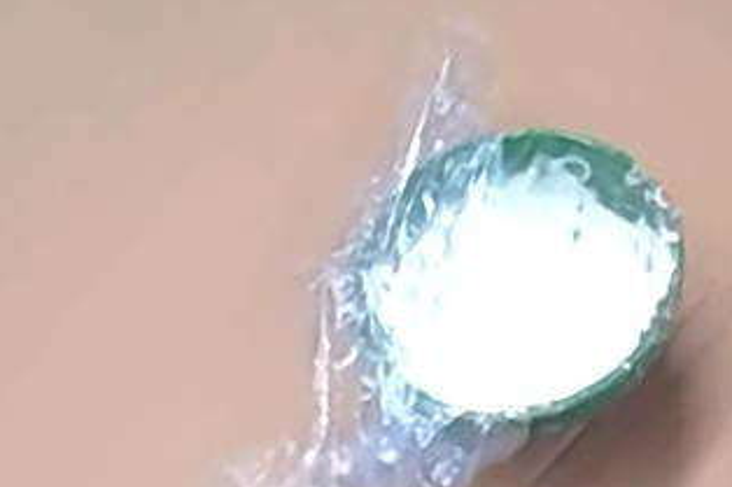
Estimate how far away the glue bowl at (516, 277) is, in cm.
53.9
